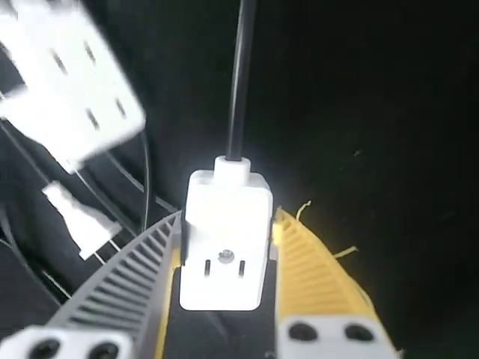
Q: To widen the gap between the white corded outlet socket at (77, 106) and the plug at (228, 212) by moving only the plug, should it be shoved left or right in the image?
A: right
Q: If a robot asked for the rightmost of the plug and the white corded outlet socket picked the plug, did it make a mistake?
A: no
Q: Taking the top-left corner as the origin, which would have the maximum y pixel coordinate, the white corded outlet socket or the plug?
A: the plug
